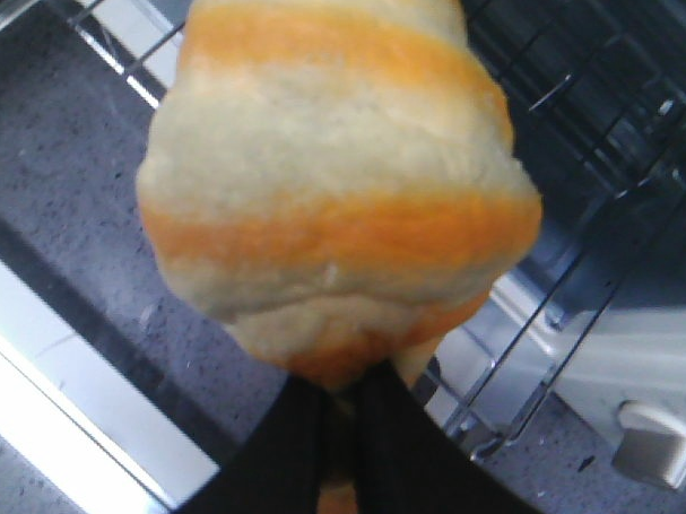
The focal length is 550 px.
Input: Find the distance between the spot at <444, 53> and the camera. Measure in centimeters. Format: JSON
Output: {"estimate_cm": 9.1}
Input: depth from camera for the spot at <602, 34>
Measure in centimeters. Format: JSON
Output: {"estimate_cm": 27.4}
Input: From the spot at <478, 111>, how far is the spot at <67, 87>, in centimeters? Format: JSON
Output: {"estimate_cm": 21.2}
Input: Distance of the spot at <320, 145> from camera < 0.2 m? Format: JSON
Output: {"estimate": true}
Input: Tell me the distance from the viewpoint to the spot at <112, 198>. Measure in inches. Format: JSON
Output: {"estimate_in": 9.5}
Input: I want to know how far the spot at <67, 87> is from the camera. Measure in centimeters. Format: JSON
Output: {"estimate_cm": 24.2}
